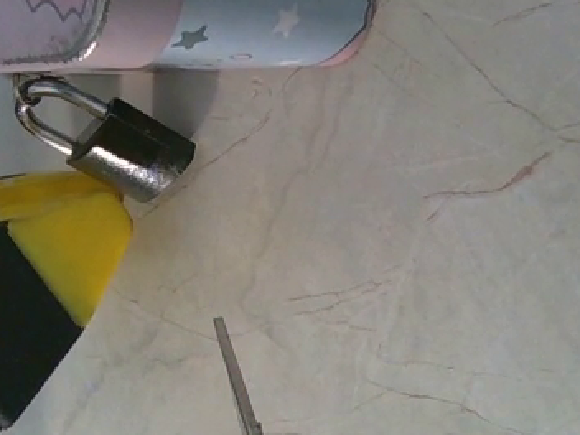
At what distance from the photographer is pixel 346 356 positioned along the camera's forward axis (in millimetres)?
173

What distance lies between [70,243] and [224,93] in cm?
6.2

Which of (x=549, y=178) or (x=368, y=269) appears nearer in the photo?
(x=549, y=178)

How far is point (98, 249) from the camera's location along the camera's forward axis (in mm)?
186

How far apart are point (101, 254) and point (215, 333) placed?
4.6cm

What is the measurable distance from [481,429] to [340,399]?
0.042 metres

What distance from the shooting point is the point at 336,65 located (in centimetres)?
16.4

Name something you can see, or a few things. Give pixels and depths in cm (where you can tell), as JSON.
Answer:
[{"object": "padlock", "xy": [130, 145], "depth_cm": 19.1}, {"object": "key", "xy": [244, 389]}]

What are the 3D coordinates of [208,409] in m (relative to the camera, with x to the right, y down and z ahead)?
(-0.028, 0.066, 0.217)

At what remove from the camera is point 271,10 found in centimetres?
13.2

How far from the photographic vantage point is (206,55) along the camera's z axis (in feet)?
0.437

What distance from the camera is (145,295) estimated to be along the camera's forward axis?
0.761 feet

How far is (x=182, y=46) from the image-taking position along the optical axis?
4.85 inches

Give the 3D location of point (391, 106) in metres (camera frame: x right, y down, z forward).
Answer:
(0.024, -0.026, 0.155)

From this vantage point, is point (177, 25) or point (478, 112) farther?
point (478, 112)

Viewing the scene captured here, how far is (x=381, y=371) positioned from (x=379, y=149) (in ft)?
0.187

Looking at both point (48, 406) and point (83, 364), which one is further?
point (48, 406)

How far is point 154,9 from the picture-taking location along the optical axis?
110 millimetres
